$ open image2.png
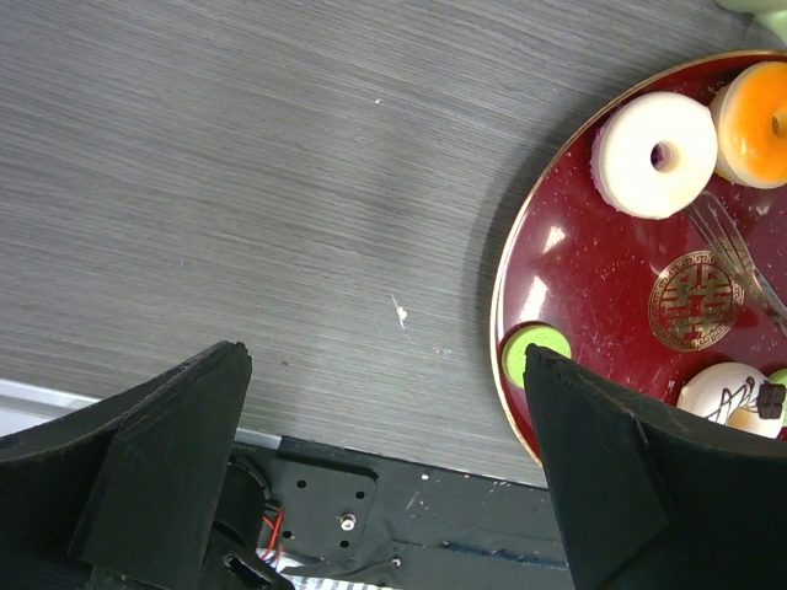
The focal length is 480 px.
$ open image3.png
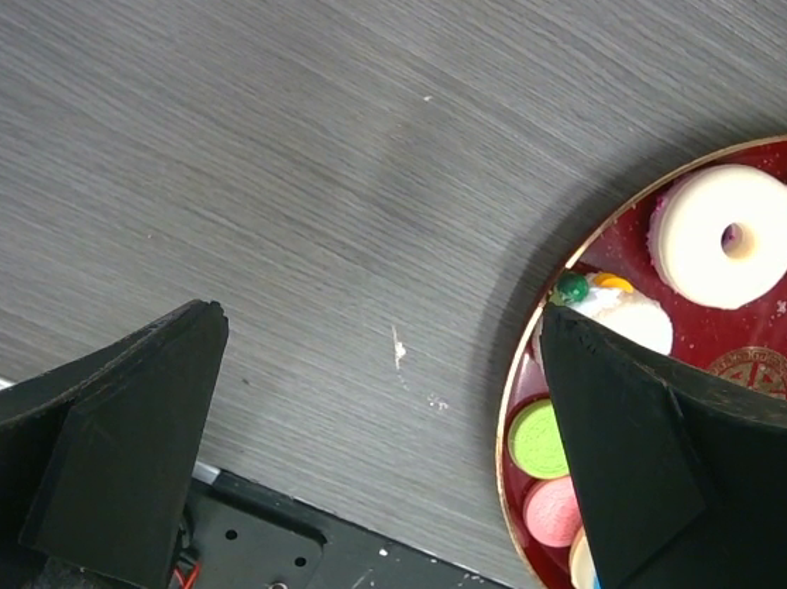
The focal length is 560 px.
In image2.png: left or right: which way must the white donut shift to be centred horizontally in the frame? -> Left
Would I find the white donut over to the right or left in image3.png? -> Right
